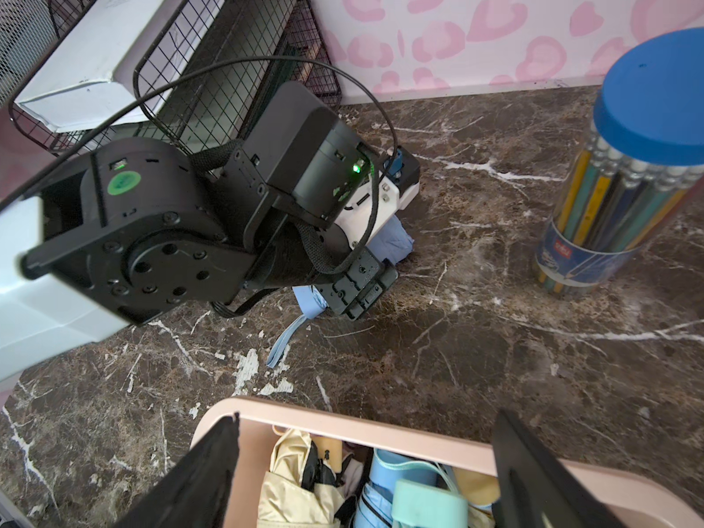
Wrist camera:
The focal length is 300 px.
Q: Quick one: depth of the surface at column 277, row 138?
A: It's about 16.4 cm away.
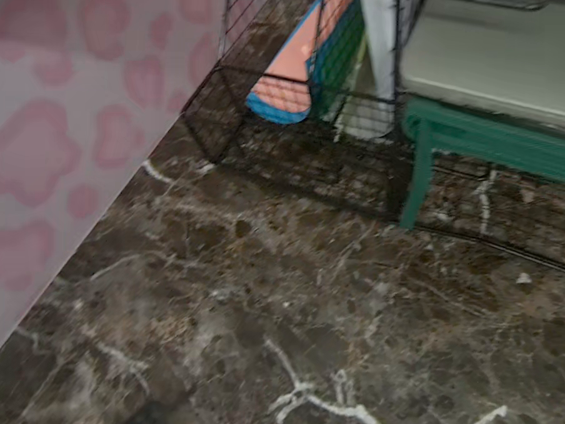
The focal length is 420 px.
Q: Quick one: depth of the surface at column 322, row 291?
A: It's about 34.2 cm away.
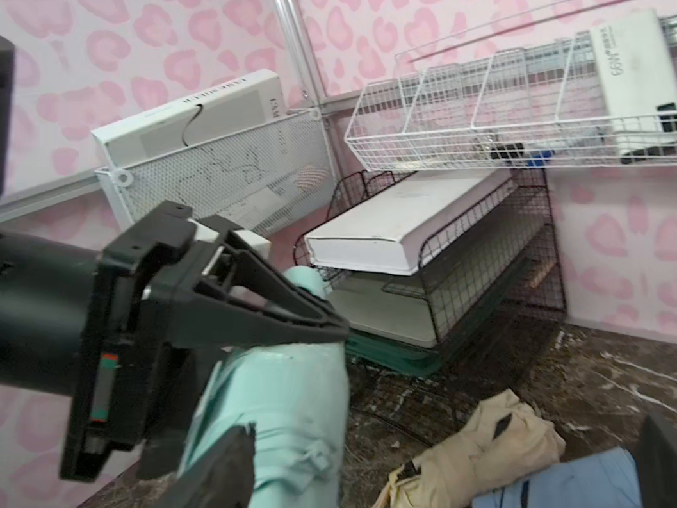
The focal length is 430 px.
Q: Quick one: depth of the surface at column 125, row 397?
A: It's about 19.4 cm away.
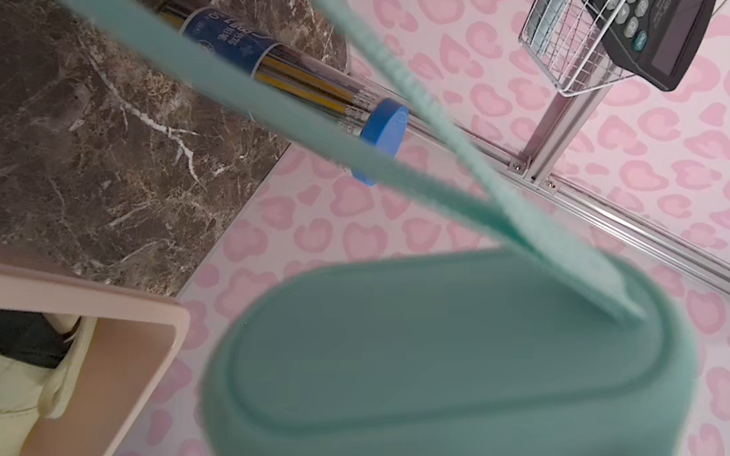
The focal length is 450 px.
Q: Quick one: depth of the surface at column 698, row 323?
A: It's about 67.8 cm away.
